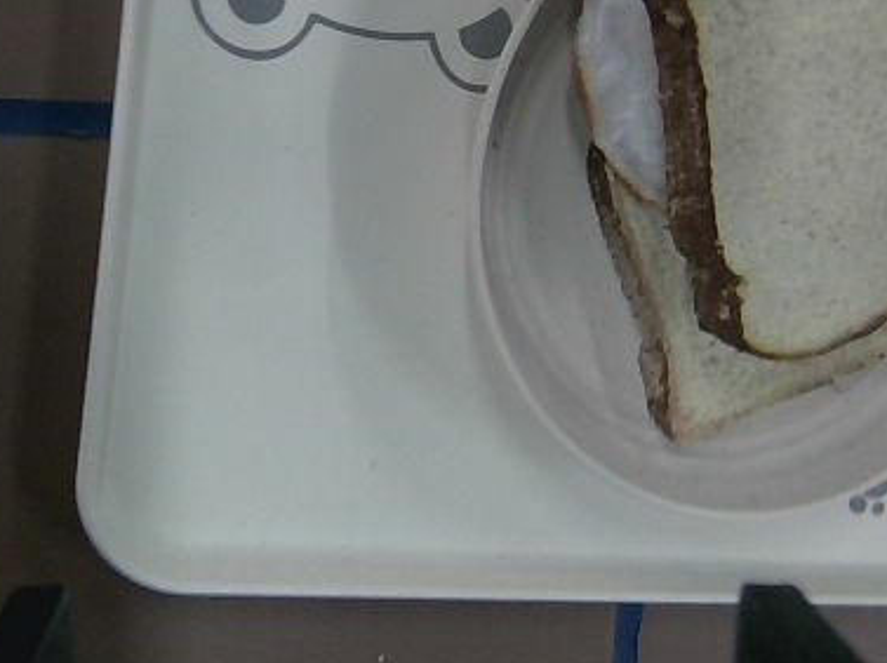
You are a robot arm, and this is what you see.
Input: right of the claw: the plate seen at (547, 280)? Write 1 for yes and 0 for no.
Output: 1
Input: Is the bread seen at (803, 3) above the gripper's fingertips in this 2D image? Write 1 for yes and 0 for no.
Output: 1
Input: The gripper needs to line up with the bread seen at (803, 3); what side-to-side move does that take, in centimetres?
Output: right: 11.5 centimetres
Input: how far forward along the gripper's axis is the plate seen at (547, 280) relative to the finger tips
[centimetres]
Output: 18.4 centimetres
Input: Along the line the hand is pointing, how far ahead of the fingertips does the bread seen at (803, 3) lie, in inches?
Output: 5.4 inches
